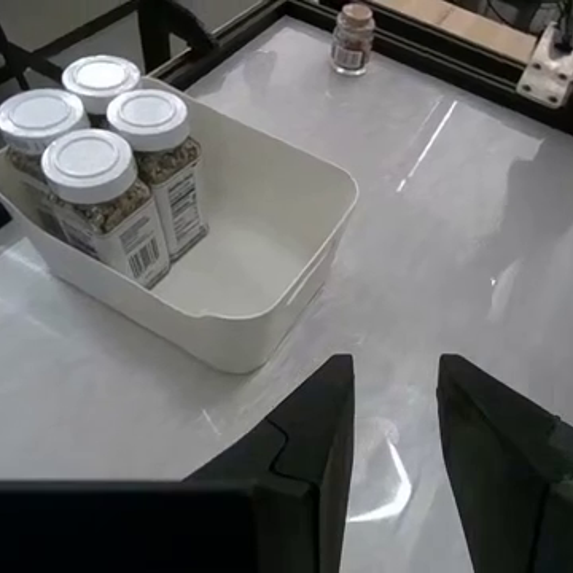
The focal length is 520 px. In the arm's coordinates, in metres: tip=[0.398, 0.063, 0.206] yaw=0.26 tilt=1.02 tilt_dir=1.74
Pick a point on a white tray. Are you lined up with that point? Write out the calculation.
White tray: at (228, 301)
Going straight down, the gripper lands at: (319, 568)
Offset right in the image ≈ -0.070 m
Offset up in the image ≈ 0.160 m
Image right, in the arm's axes = (cos(yaw), sin(yaw)) = (cos(0.26), sin(0.26)) = (0.966, 0.257)
Image up, in the arm's axes = (-sin(yaw), cos(yaw)) = (-0.257, 0.966)
Move = offset right × image right + offset up × image up = -0.070 × (0.966, 0.257) + 0.160 × (-0.257, 0.966) = (-0.109, 0.137) m
Target = tip + move = (0.398, 0.063) + (-0.109, 0.137) = (0.289, 0.200) m
Distance to move = √((-0.109)² + 0.137²) = 0.175 m
Lined up (within 0.02 m)? 0.175 ≥ 0.02, so no
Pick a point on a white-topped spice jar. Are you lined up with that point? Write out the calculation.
White-topped spice jar: at (101, 77)
Going straight down, the gripper lands at: (319, 568)
Offset right in the image ≈ -0.149 m
Offset up in the image ≈ 0.232 m
Image right, in the arm's axes = (cos(yaw), sin(yaw)) = (cos(0.26), sin(0.26)) = (0.966, 0.257)
Image up, in the arm's axes = (-sin(yaw), cos(yaw)) = (-0.257, 0.966)
Move = offset right × image right + offset up × image up = -0.149 × (0.966, 0.257) + 0.232 × (-0.257, 0.966) = (-0.204, 0.186) m
Target = tip + move = (0.398, 0.063) + (-0.204, 0.186) = (0.194, 0.249) m
Distance to move = √((-0.204)² + 0.186²) = 0.276 m
Lined up (within 0.02 m)? 0.276 ≥ 0.02, so no
